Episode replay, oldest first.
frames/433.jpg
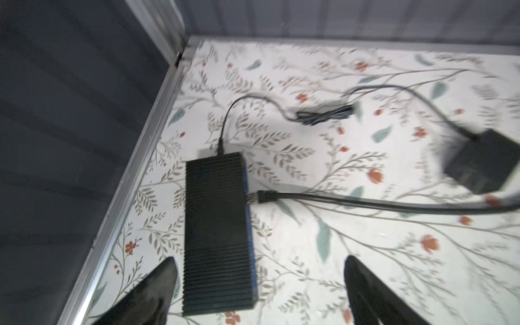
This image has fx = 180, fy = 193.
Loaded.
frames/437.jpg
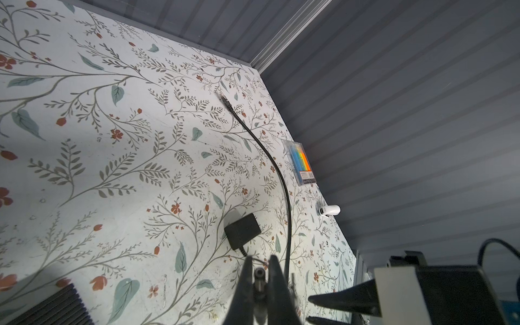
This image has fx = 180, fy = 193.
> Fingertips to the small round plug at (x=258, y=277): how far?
around 9mm
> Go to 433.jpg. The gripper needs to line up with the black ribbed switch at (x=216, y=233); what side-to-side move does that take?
left 41mm
